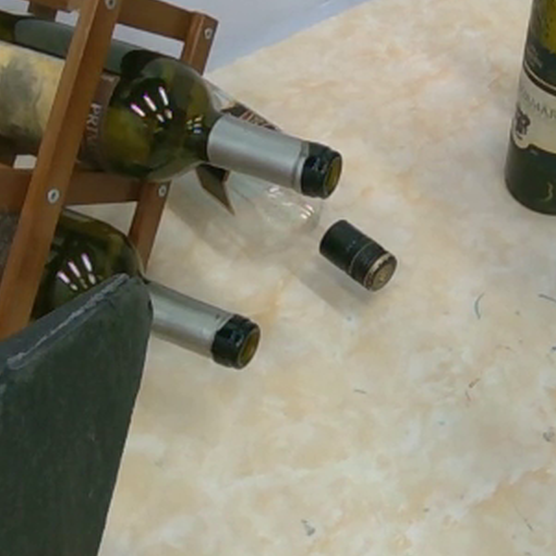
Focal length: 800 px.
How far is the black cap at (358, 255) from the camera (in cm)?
54.0
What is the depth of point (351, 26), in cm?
78.2
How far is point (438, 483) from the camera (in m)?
0.47
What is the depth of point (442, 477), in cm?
47.2
